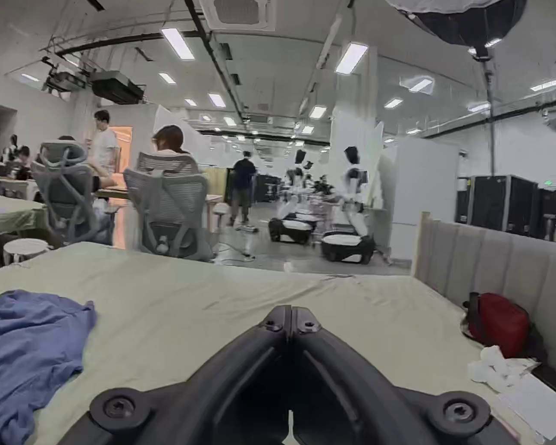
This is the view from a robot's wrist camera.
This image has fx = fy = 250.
Need depth of the spot at pixel [184, 78] from the camera.
A: 2381 centimeters B: 391 centimeters C: 713 centimeters D: 1303 centimeters
C
For the spot at pixel [322, 20] and the spot at pixel [157, 280], which is farther from the camera?
A: the spot at pixel [157, 280] B: the spot at pixel [322, 20]
B
distance camera the spot at pixel [376, 209]
A: 356 centimeters B: 537 centimeters C: 811 centimeters
A
Compare the spot at pixel [257, 240] with the spot at pixel [248, 282]: which one is closer to the camera?
A: the spot at pixel [248, 282] B: the spot at pixel [257, 240]
A
